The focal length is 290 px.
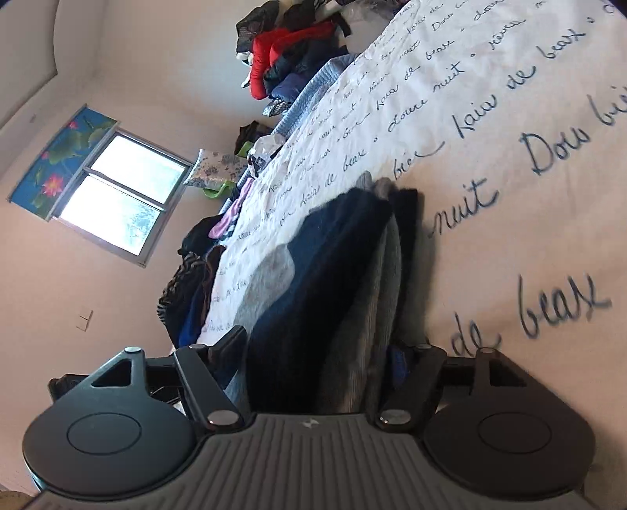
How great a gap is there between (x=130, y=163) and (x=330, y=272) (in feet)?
9.38

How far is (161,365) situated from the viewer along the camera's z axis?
8.2cm

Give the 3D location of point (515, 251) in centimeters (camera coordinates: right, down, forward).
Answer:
(8.6, -0.4, 10.1)

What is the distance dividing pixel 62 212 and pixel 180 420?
270.9 cm

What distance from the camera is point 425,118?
0.20m

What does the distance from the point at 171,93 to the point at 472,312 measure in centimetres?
326.7

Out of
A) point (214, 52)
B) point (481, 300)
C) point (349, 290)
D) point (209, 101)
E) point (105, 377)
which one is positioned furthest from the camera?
point (209, 101)

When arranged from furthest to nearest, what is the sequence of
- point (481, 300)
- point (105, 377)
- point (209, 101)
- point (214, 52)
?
point (209, 101) > point (214, 52) > point (481, 300) > point (105, 377)

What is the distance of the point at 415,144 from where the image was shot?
19.8 cm

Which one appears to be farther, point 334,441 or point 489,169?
point 489,169

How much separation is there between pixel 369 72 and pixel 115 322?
2.22m

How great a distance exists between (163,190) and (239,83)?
121.6cm

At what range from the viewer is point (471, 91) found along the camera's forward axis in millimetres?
157

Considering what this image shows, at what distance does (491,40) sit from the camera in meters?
0.15

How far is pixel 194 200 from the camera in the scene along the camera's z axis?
245.8cm

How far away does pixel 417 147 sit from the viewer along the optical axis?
0.19 metres

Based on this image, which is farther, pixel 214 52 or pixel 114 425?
pixel 214 52

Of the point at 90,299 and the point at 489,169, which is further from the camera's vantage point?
the point at 90,299

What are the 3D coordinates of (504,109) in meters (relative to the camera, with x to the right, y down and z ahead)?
(0.113, -0.088, 0.125)

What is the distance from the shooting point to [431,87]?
204mm

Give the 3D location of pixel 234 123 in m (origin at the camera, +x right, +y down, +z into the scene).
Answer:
(-0.788, -1.429, 2.739)

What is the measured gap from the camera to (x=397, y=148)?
0.720 ft

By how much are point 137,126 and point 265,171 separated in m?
2.51
